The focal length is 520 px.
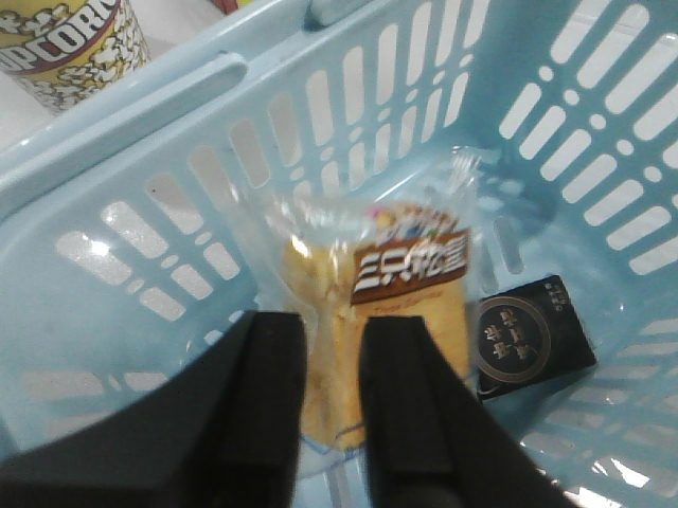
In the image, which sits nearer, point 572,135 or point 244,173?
point 244,173

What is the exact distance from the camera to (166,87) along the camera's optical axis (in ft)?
0.567

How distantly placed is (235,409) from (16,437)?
4.16 inches

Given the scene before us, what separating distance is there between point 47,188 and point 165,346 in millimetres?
150

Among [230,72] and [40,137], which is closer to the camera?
[40,137]

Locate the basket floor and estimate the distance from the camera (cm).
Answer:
[542,252], 33.8 cm

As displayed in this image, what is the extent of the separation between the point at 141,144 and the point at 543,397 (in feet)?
0.822

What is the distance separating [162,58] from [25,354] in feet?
0.359

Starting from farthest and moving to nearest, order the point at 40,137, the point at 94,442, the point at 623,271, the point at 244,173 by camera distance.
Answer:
1. the point at 623,271
2. the point at 244,173
3. the point at 40,137
4. the point at 94,442

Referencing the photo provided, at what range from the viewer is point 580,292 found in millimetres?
327

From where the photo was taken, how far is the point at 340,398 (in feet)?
0.507

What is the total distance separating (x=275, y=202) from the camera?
273 mm

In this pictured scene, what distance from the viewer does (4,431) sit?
14.6 cm

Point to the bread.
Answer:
(397, 307)

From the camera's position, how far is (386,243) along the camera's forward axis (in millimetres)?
151

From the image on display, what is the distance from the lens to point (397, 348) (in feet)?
0.327

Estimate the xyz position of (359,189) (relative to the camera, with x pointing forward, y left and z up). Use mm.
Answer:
(336, -13, 26)

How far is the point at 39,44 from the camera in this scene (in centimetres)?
29.4

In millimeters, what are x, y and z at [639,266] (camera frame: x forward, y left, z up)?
(303, -173, -21)
